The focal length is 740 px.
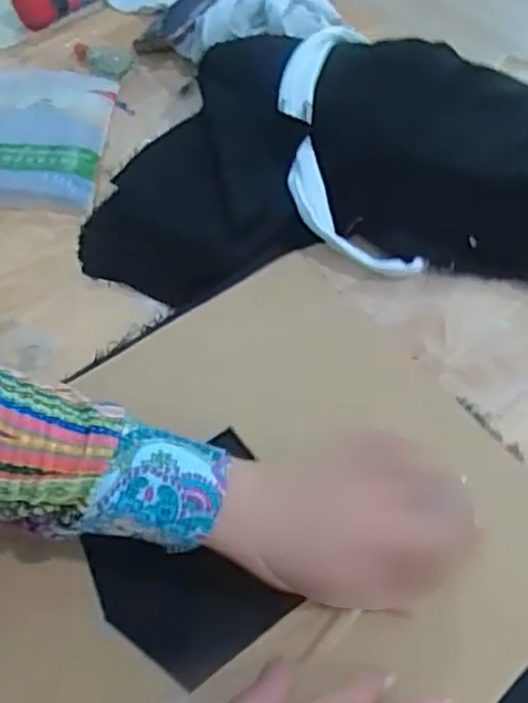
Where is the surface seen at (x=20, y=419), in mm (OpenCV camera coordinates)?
(-118, 33, 360)

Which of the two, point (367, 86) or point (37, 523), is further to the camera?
point (367, 86)

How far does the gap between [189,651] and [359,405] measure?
0.600 feet

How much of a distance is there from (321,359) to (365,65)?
0.873ft

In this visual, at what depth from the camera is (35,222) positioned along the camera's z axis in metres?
0.602

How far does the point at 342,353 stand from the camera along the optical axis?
1.619 ft

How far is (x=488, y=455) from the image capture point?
1.519 feet

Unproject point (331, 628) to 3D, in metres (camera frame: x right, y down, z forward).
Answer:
(0.037, 0.149, 0.389)

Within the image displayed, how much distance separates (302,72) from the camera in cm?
59.7

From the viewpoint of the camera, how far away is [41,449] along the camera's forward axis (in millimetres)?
359

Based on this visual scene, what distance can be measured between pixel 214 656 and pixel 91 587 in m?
0.079

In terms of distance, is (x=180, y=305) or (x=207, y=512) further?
(x=180, y=305)

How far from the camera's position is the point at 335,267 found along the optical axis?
0.572m

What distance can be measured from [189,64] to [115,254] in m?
0.248

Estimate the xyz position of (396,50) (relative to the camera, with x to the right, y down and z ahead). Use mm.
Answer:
(109, -247, 611)

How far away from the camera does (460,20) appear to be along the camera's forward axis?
83.4 centimetres

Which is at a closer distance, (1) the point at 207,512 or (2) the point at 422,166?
(1) the point at 207,512

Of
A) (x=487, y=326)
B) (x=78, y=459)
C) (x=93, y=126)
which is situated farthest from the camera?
(x=93, y=126)

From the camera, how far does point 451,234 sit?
56.3 cm

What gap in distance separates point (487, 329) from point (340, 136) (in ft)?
0.617

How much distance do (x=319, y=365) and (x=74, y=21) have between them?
50.7 cm

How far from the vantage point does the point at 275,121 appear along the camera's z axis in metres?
0.595

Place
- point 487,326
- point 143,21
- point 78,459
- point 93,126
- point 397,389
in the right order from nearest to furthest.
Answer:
point 78,459 < point 397,389 < point 487,326 < point 93,126 < point 143,21
